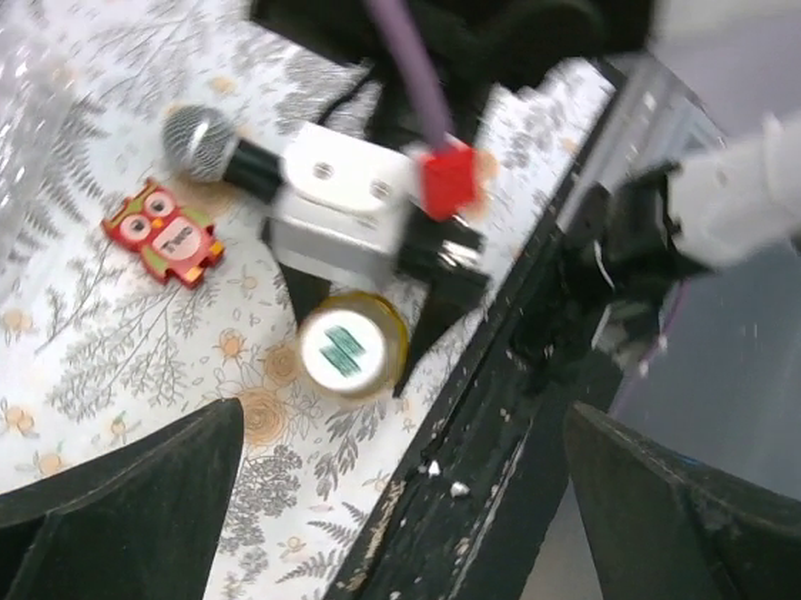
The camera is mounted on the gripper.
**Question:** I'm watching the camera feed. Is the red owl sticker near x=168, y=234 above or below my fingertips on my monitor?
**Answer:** above

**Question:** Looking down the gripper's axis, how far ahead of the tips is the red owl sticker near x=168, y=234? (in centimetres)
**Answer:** 21.7

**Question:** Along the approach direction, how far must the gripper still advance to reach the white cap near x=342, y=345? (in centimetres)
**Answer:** 5.0

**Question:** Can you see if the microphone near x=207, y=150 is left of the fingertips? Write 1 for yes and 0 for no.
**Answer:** 1

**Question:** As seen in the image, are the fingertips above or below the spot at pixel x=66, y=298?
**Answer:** below

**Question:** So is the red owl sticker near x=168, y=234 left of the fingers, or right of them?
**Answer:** left

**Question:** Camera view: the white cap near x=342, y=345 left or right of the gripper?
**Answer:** left

